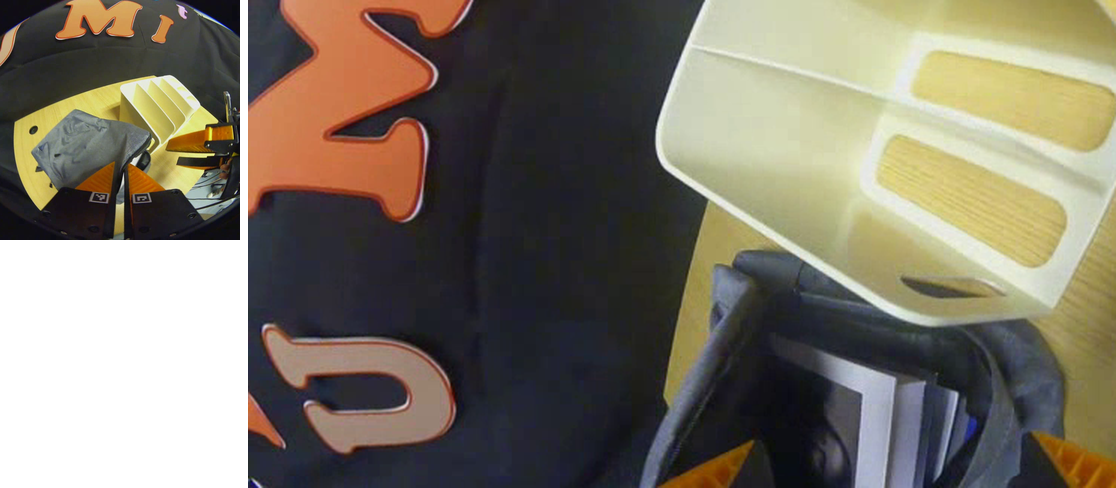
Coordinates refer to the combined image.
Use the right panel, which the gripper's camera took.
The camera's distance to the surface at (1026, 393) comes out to 200 millimeters.
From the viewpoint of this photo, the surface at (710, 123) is 281 millimeters away.
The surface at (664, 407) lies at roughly 807 millimeters from the camera.
